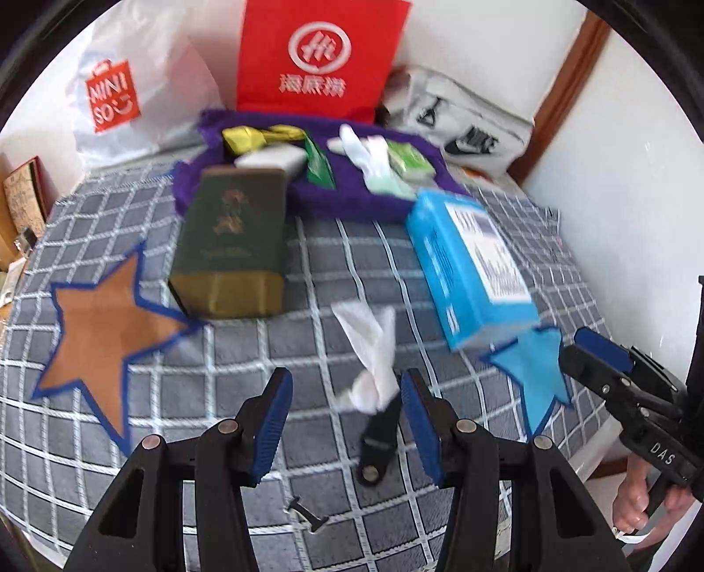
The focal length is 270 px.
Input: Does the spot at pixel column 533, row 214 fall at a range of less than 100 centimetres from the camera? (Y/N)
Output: Y.
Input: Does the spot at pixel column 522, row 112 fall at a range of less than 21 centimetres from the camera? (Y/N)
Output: N.
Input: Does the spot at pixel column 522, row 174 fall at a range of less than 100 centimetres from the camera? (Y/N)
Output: Y.
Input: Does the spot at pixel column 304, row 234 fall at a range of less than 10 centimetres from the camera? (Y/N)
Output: N.
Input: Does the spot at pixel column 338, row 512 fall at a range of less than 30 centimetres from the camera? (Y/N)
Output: Y.
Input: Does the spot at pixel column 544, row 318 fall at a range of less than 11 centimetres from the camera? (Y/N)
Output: N.
